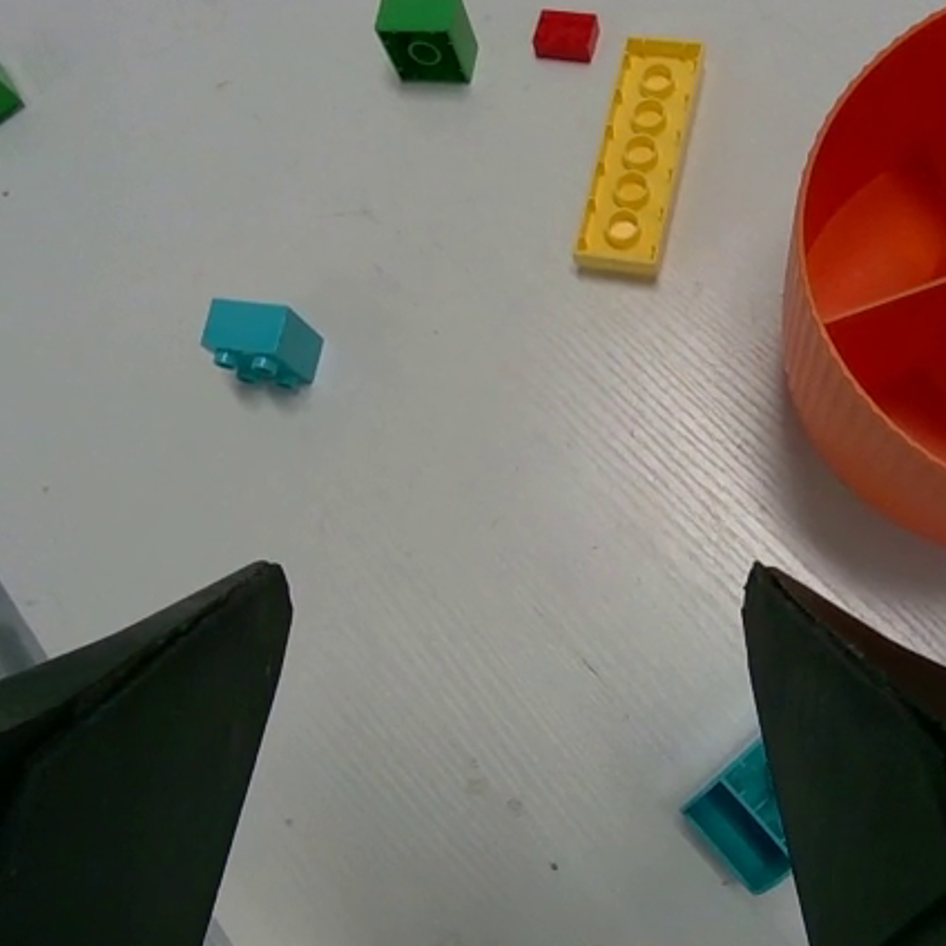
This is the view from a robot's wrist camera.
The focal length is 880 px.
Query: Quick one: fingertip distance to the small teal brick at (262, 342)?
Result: Roughly 21 centimeters
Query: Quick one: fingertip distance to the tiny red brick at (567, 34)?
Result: Roughly 28 centimeters
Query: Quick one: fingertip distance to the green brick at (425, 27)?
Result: Roughly 27 centimeters
